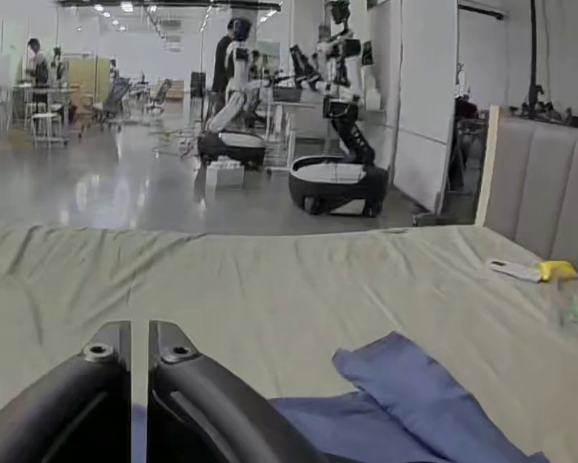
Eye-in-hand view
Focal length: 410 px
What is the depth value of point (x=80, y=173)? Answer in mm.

Roughly 3518 mm from the viewpoint.

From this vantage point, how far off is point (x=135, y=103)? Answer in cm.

It's 614.8 cm away.

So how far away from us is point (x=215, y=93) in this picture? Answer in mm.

Depth: 4315 mm.

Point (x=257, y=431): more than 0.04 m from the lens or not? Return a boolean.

True

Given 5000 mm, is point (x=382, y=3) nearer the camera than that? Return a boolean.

True

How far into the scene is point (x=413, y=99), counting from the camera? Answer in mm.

Estimated at 3326 mm.

